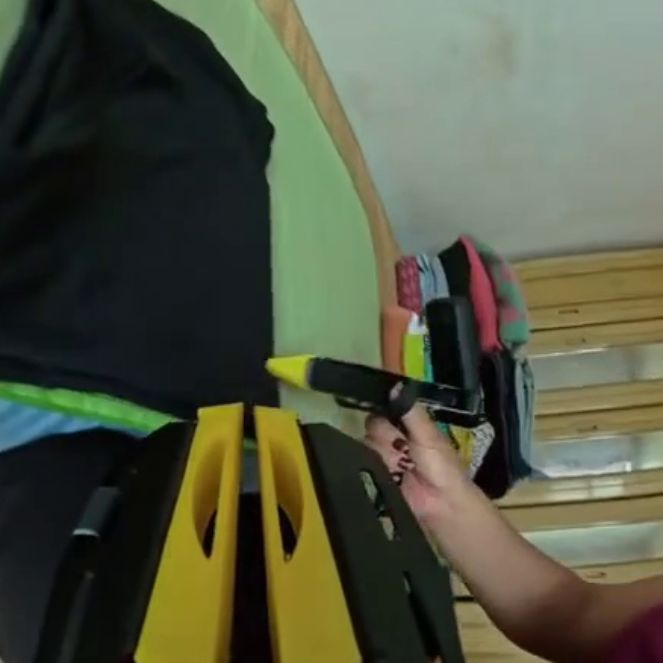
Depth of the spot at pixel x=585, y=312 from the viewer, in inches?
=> around 71.6 inches
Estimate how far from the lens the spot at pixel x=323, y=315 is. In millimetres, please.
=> around 643 millimetres
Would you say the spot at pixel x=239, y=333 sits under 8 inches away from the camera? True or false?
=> false
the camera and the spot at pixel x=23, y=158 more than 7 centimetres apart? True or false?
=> true
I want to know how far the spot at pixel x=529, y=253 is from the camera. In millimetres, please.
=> around 1986 millimetres
